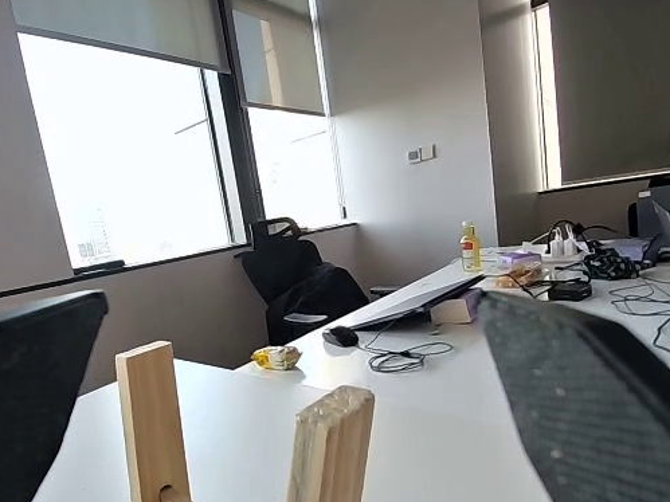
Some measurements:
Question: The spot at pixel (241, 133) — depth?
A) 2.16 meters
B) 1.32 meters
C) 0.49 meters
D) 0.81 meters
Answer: A

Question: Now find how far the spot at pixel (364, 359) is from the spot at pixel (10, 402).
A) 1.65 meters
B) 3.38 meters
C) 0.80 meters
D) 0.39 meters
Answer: C

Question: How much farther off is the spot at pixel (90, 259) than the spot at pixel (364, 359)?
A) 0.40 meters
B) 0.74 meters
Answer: B

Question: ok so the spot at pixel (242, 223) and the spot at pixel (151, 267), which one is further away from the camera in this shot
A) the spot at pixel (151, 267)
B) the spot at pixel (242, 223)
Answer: B

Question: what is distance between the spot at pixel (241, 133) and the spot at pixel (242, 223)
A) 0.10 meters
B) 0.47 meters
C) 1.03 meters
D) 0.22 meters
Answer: B

